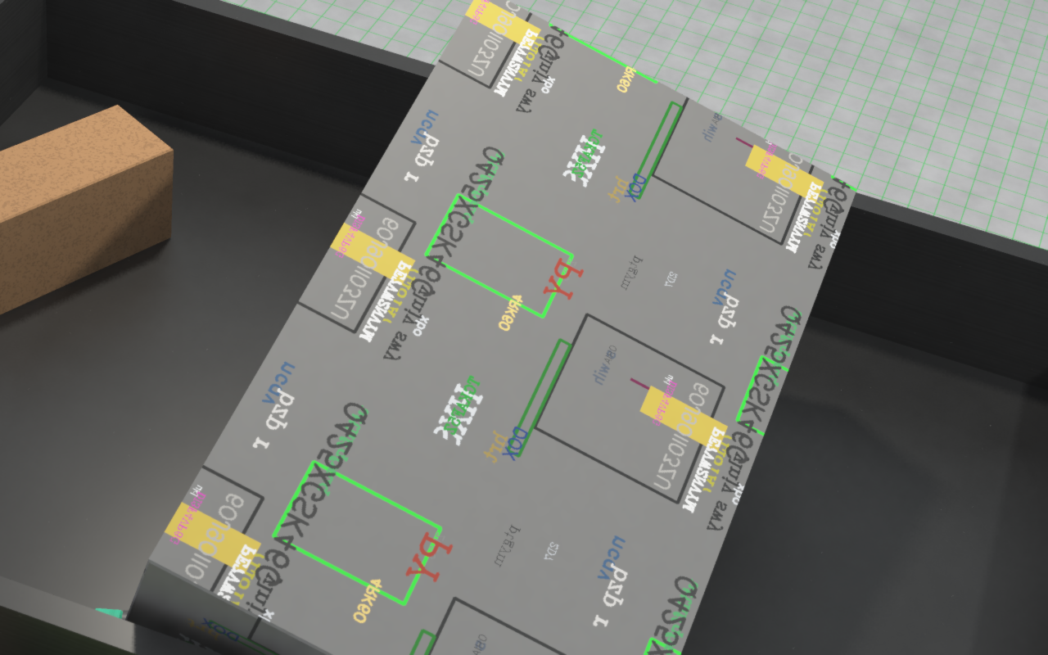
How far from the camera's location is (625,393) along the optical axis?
0.81 meters

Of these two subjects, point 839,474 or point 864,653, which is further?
point 839,474

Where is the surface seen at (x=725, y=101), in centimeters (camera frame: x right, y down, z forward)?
(22.7, -25.5, 229.4)

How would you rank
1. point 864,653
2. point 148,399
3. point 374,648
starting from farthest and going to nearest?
point 148,399
point 864,653
point 374,648

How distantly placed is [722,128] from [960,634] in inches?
9.56

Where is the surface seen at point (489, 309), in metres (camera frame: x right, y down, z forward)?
(-0.014, -0.007, 0.810)

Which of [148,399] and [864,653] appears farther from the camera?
[148,399]

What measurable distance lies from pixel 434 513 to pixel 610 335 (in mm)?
116

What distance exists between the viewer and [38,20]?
1058 millimetres

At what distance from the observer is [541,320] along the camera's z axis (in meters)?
0.82

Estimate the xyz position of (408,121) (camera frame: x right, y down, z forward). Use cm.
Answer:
(-4.8, -8.6, 84.5)

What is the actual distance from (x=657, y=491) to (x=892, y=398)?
23.5 cm

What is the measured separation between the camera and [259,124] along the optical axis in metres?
1.06

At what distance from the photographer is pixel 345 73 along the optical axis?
102.7cm

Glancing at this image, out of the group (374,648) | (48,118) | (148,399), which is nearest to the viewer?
(374,648)

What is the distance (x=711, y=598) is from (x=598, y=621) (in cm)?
13.0

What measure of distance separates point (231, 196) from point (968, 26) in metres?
1.64

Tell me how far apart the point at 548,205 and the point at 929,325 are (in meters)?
0.26

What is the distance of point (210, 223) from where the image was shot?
101.8 cm

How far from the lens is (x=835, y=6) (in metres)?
2.48

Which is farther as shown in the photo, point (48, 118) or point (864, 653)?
point (48, 118)

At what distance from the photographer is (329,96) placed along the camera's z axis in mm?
1039

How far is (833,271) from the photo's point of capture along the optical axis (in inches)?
39.61
